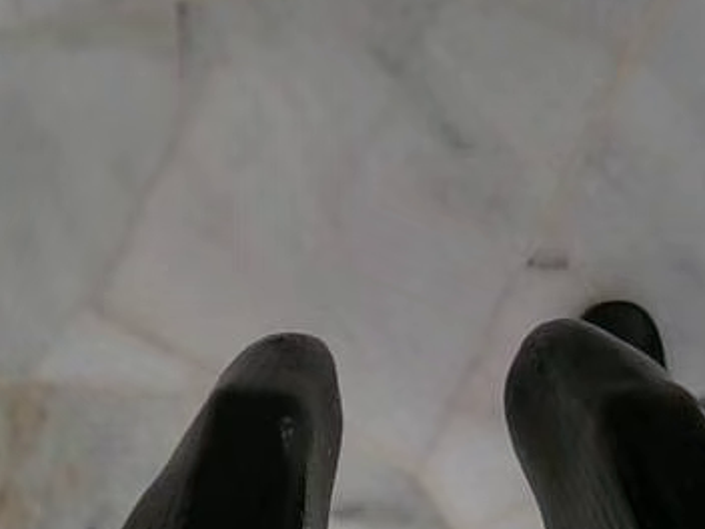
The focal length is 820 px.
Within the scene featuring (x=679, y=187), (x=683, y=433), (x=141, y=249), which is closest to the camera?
(x=683, y=433)

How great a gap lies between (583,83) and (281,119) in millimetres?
253

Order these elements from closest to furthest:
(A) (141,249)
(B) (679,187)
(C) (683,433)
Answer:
(C) (683,433), (B) (679,187), (A) (141,249)

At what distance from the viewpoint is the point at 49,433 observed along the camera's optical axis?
0.73m

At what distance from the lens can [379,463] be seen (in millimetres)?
673

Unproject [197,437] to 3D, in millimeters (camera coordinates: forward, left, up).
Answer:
(71, 14, -15)

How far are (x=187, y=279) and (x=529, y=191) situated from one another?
30.1cm

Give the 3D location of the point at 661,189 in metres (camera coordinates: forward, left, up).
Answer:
(0.639, -0.243, 0.058)

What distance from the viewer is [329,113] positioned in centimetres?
70.2

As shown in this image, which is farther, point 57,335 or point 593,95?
point 57,335

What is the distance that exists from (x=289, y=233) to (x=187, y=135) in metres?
0.13

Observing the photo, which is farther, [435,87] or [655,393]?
[435,87]

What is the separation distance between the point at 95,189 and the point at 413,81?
301mm

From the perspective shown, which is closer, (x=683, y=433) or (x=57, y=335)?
(x=683, y=433)

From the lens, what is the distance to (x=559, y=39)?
0.67 metres

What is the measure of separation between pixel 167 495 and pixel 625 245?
2.032 feet

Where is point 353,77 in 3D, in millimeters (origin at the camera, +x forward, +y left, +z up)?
(701, -1, 158)

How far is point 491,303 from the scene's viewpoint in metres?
0.66

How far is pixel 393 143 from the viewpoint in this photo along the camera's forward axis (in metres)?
0.69

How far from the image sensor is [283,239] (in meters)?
0.70

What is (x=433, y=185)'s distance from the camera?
2.223 ft

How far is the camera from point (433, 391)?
0.67 metres

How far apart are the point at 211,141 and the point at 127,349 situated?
0.20 meters
